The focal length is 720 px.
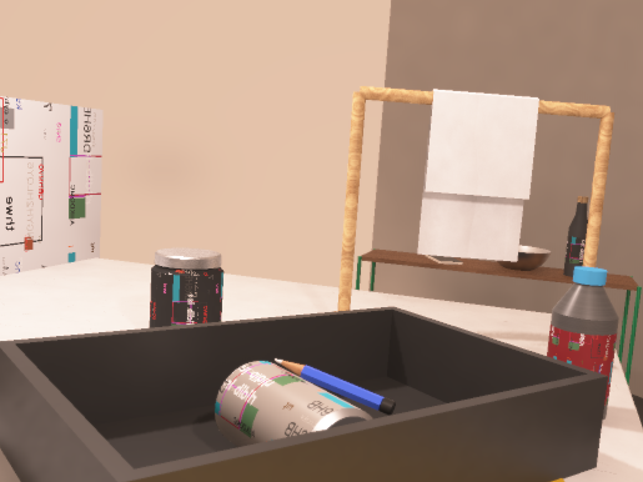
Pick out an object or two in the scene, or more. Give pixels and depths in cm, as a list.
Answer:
- jar (186,287): 80.8 cm
- pencil (341,387): 52.2 cm

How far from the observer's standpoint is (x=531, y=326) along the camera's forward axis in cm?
104.3

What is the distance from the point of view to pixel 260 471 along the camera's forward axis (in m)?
0.373

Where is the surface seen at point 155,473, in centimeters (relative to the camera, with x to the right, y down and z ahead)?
(-7.7, 10.9, 34.1)

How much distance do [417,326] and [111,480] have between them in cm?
42.0

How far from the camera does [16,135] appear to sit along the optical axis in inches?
46.12

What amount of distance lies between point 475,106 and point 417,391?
370mm

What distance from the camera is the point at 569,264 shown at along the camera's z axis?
2.041 metres

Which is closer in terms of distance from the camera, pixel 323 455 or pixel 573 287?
pixel 323 455

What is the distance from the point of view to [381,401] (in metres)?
0.513

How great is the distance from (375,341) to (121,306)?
0.427 metres

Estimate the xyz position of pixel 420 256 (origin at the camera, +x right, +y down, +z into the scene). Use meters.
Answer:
(0.311, 0.050, 2.253)

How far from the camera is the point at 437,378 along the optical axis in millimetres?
687

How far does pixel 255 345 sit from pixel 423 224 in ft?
1.154

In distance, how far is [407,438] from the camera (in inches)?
16.94

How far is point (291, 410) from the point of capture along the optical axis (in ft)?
1.548
